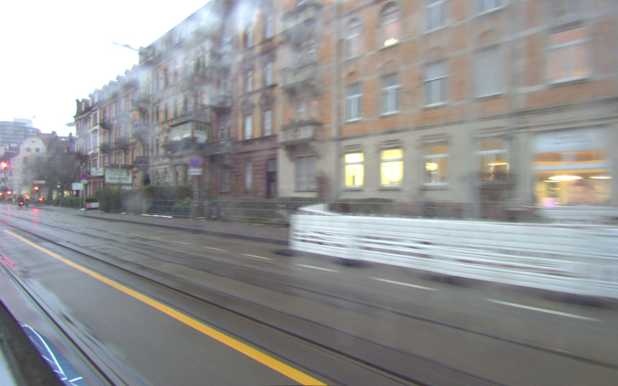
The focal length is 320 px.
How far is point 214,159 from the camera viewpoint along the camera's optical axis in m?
29.1

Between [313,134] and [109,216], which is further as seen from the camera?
[109,216]

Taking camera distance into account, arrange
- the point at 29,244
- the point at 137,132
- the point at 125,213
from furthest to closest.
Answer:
the point at 137,132 → the point at 125,213 → the point at 29,244

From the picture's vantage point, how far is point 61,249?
913cm

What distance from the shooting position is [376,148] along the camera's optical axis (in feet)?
60.7

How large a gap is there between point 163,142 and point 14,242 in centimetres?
2762

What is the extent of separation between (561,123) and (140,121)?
137ft

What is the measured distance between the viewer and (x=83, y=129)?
187 feet

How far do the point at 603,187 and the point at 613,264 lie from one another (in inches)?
51.2

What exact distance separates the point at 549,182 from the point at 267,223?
1154 centimetres

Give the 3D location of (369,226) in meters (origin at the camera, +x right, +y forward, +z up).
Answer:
(1.44, 7.16, -0.76)

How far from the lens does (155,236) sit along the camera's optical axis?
40.7 feet

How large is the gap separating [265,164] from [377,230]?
1861 cm

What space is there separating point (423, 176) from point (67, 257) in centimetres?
1510

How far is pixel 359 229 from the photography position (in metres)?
7.37

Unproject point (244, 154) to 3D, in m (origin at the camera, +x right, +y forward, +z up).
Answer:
(-4.91, 26.58, 3.04)

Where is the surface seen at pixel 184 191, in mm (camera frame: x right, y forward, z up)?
(-10176, 27378, 31)

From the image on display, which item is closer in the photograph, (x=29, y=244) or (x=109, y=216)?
(x=29, y=244)

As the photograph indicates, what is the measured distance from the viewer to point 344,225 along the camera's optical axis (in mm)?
7580

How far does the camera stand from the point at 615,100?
1180 cm

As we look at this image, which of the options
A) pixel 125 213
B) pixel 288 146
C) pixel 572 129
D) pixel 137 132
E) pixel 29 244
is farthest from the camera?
pixel 137 132

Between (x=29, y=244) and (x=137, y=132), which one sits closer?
(x=29, y=244)

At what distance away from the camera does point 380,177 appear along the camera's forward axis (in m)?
18.3
